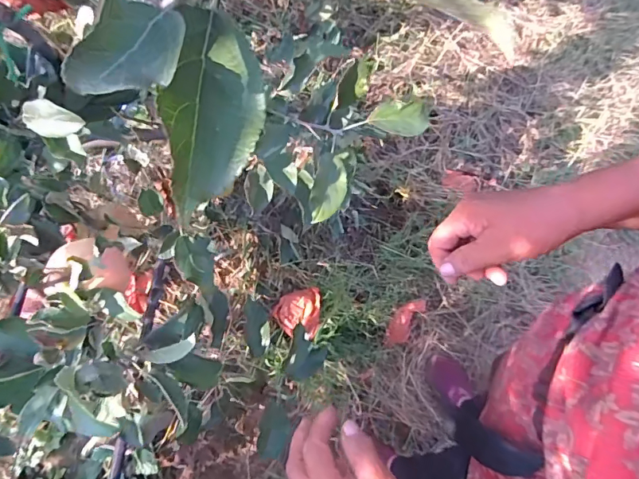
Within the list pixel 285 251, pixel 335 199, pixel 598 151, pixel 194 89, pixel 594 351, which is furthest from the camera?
pixel 598 151

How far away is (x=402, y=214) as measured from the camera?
132.8cm

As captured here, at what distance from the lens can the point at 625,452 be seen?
9.74 inches

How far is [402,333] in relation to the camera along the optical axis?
1.211 m

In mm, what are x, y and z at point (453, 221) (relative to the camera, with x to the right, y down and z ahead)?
(113, -15, 386)

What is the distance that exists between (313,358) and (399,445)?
57.4cm

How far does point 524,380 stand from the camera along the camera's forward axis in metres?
0.413

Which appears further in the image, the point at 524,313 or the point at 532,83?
the point at 532,83

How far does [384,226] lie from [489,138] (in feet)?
1.444

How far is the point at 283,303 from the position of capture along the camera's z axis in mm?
1125

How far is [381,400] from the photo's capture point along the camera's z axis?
1161mm

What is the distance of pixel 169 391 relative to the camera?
1.389 feet

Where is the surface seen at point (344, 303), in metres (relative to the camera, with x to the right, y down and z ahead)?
(0.064, 0.165, 1.143)

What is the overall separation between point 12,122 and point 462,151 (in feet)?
4.138

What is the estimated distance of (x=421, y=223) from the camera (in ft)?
4.095

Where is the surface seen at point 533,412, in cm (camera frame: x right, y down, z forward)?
(17.5, 14.2, 37.5)

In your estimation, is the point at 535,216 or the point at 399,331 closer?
the point at 535,216

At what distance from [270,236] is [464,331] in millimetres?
591

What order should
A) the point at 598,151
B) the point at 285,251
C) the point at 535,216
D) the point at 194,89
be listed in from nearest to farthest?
the point at 194,89 < the point at 535,216 < the point at 285,251 < the point at 598,151

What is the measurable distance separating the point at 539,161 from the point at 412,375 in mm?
752

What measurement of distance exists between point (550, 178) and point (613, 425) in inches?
47.95

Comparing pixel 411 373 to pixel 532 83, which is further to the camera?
pixel 532 83

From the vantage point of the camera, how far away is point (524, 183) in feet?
4.382
